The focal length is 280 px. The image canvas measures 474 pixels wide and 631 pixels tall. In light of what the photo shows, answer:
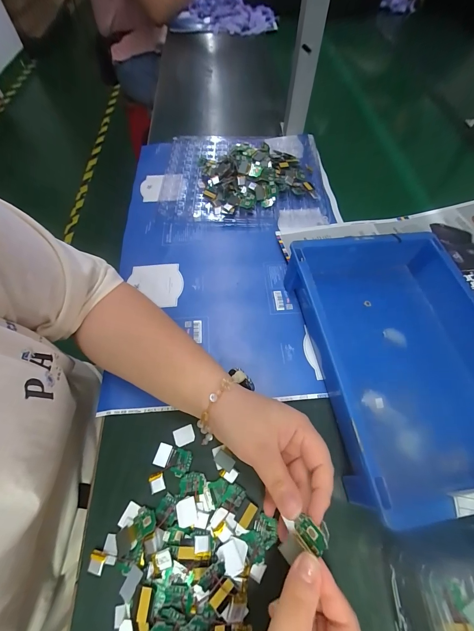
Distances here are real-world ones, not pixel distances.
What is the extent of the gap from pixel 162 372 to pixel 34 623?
24.8 centimetres

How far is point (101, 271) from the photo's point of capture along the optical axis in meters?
0.316

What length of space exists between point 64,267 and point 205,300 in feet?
0.584

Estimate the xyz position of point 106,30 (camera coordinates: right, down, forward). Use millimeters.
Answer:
(-533, -1162, 1135)

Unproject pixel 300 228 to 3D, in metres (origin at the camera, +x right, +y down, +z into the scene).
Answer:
(0.104, -0.142, 0.455)

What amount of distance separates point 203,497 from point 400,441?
209 millimetres

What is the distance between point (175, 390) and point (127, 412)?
91 mm

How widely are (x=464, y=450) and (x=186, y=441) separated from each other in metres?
0.293

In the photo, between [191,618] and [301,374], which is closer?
[191,618]

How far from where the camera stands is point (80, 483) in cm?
32.5

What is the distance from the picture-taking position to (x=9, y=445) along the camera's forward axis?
0.203 metres

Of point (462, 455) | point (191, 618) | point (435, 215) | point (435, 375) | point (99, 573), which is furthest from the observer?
point (435, 215)

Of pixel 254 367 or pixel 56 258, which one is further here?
pixel 254 367

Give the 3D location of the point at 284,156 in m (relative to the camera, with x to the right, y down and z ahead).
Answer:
(0.090, -0.302, 0.527)

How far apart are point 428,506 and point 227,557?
177 mm

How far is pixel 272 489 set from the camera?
0.211 m

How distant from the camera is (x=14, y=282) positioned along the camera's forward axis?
228mm

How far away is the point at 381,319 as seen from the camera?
37.0 centimetres

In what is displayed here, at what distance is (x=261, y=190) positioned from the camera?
0.478 m

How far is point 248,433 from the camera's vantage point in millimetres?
227

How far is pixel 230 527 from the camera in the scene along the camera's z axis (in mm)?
263

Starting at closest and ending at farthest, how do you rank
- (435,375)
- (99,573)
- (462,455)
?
(99,573)
(462,455)
(435,375)

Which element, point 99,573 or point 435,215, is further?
point 435,215
